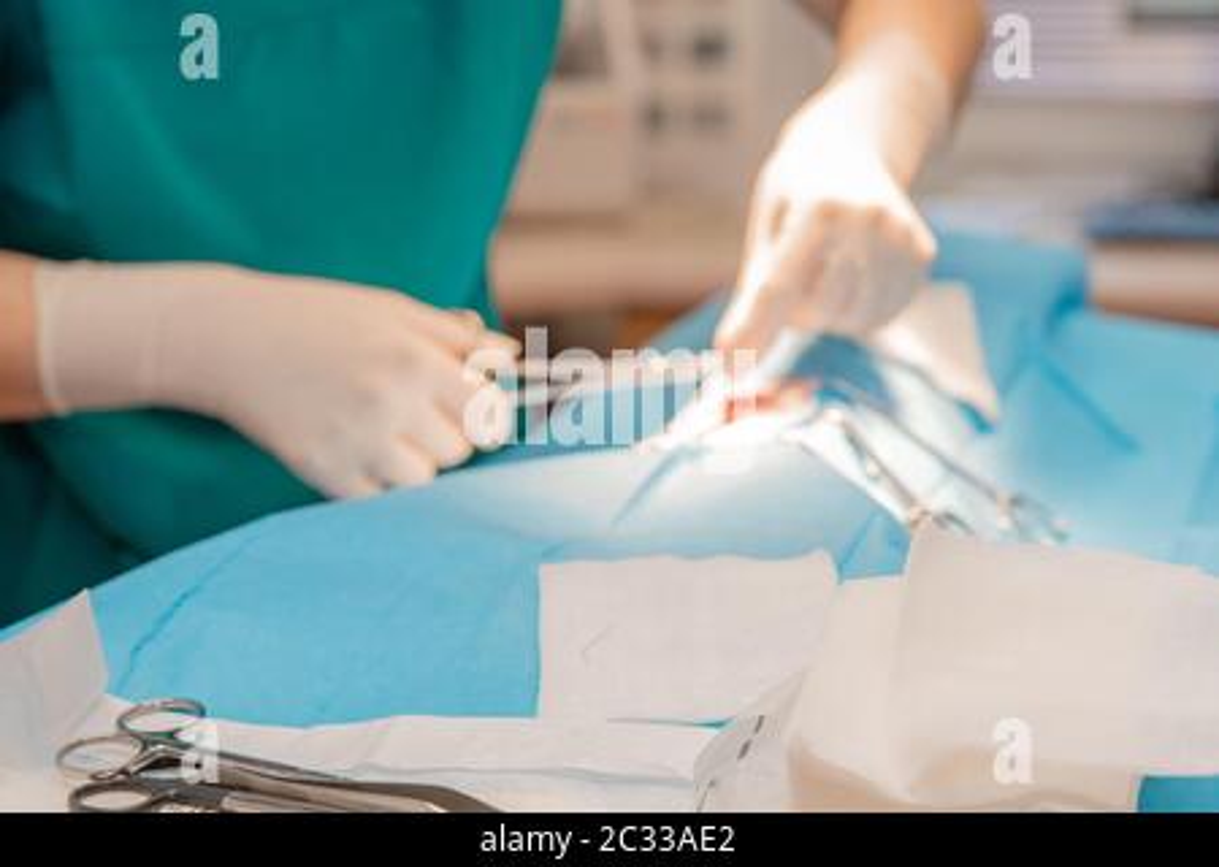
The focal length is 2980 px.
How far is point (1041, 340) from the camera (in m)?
1.300
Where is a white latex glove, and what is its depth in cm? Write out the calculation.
Pixel: (269, 367)
Endpoints: (41, 312), (507, 415)
Size in pixels = sqrt((507 - 41)**2 + (415 - 312)**2) = 477 px
True size ~ 17.6 cm
Depth = focal length * true size / size in pixels = 2980 * 17.6 / 477 = 110.0 cm
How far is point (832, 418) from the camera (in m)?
1.116
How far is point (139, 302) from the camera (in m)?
1.102
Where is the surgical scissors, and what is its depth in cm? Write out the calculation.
Pixel: (177, 754)
Endpoints: (63, 749), (491, 808)
Size in pixels = sqrt((491 - 63)**2 + (808 - 749)**2) = 432 px
True size ~ 12.1 cm
Depth = focal length * true size / size in pixels = 2980 * 12.1 / 432 = 83.5 cm
